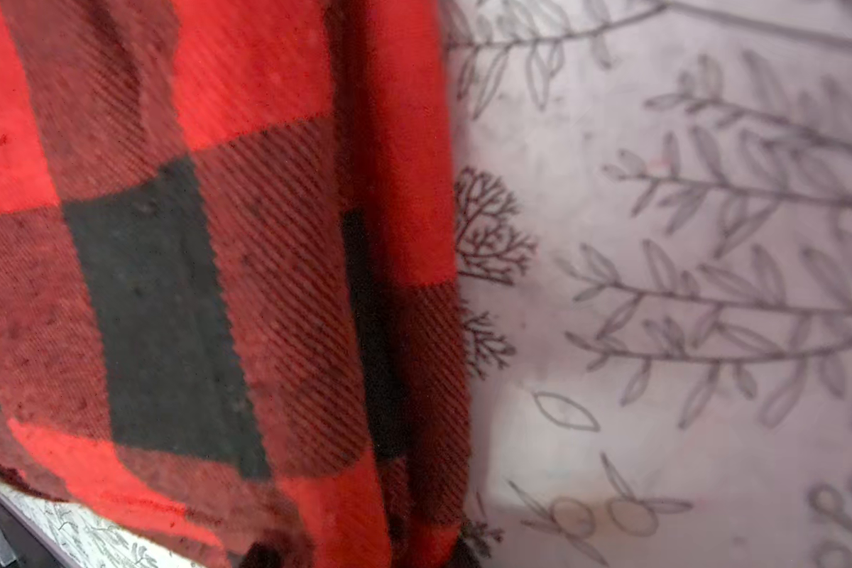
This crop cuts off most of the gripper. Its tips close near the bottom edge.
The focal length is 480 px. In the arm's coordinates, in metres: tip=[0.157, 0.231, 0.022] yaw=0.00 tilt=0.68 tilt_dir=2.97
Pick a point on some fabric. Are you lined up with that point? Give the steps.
Fabric: pixel (103, 96)
Where the gripper would land if lowered straight down: (354, 567)
Error right in the picture: about -0.030 m
Error up in the picture: about 0.081 m
Picture right, in the arm's axes = (cos(yaw), sin(yaw)) = (cos(0.00), sin(0.00)) = (1.000, 0.000)
Picture up, in the arm's axes = (-sin(yaw), cos(yaw)) = (0.000, 1.000)
Move = error right * picture right + error up * picture up = -0.030 * (1.000, 0.000) + 0.081 * (0.000, 1.000) = (-0.030, 0.081) m
Goal = tip + move = (0.157, 0.231) + (-0.030, 0.081) = (0.127, 0.312) m
Length of the move = sqrt((-0.030)^2 + 0.081^2) = 0.086 m
Lined up (within 0.02 m)? 0.086 >= 0.02, so no
